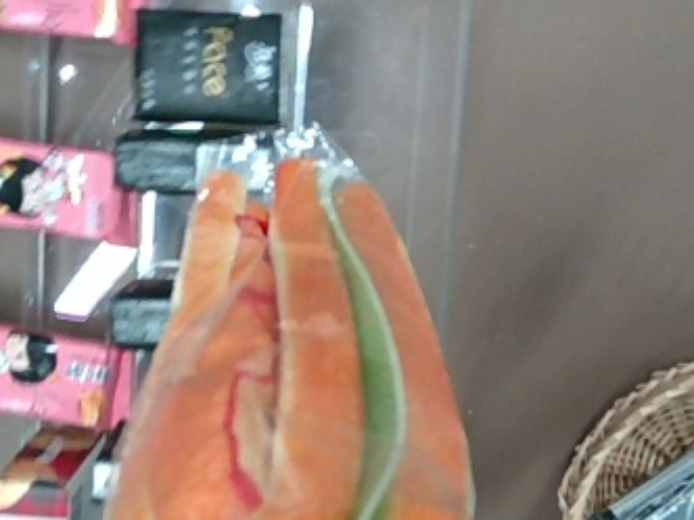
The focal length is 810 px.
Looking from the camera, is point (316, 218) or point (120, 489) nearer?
point (120, 489)

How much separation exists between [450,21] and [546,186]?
4.71 inches

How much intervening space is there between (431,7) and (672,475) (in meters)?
0.32

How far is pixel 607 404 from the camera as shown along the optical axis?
1.732 feet

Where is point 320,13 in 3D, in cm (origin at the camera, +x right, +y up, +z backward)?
(-1.6, 15.2, -49.7)

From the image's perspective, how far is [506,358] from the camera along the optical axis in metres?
0.53

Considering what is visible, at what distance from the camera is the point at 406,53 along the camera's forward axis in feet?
1.64

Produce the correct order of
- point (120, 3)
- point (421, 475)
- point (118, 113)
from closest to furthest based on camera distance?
point (421, 475) → point (120, 3) → point (118, 113)

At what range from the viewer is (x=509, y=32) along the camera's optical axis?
0.50 meters

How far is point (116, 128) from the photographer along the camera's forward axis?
0.51 metres

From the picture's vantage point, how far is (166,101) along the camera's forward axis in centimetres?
38.6

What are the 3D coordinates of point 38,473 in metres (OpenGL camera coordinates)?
(-0.166, -0.115, -0.436)

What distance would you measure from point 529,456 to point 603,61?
10.25 inches

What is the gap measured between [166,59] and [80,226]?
0.390 ft

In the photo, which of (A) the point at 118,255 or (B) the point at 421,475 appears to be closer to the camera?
(B) the point at 421,475

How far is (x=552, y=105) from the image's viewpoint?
1.652ft

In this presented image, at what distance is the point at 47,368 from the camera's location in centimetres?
46.0

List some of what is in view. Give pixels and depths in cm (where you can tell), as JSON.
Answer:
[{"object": "clear display stand", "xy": [314, 76]}, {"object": "sandwich", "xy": [293, 412], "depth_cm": 11.9}]
